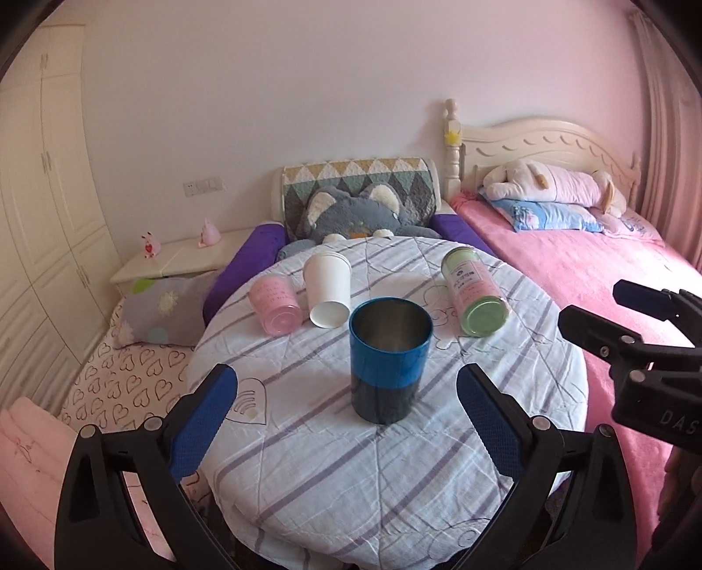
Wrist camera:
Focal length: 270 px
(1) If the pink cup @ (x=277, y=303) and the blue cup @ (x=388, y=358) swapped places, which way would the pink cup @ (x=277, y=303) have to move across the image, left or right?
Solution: Right
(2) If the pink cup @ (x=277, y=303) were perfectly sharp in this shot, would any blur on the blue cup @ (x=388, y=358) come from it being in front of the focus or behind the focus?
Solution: In front of the focus
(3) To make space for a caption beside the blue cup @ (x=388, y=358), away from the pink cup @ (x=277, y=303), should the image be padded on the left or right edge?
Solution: Right
